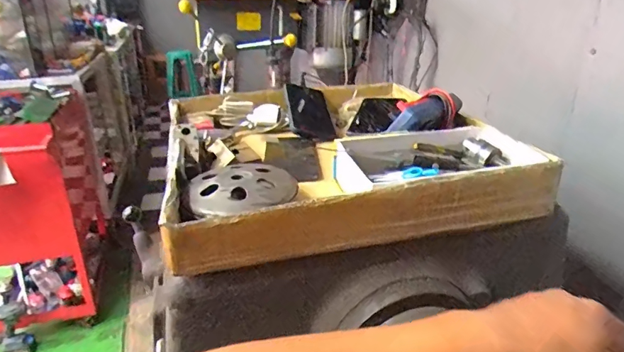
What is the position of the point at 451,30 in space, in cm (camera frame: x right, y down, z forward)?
(35.9, -37.6, 115.0)

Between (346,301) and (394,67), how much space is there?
928 millimetres

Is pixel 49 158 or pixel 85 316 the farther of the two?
pixel 85 316

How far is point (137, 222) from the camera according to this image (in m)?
0.68

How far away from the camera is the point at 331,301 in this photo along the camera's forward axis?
1.595ft

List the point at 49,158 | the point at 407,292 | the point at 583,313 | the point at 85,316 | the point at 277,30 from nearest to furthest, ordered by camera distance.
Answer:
the point at 583,313
the point at 407,292
the point at 277,30
the point at 49,158
the point at 85,316

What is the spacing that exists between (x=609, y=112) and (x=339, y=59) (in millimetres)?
817

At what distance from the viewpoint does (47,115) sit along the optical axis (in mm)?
1723

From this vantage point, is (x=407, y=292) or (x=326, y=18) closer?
(x=407, y=292)

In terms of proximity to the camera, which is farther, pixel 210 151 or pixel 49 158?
pixel 49 158

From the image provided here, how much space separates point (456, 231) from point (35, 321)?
6.501ft

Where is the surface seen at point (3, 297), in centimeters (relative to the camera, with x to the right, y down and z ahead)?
(-134.4, 52.9, 194.2)

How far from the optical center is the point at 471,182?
1.503 ft

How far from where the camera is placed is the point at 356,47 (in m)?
1.32

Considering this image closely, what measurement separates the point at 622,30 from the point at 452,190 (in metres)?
0.48

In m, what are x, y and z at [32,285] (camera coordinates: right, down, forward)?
(-1.343, 0.526, 2.142)

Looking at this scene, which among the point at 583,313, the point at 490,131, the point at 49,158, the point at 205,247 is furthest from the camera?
the point at 49,158

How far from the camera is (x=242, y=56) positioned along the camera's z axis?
2140mm

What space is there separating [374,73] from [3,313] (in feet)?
5.73

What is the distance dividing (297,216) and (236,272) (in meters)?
0.08

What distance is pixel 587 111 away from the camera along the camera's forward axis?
0.76 metres

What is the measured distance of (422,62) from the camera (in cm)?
117.6

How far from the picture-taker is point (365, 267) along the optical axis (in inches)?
18.84
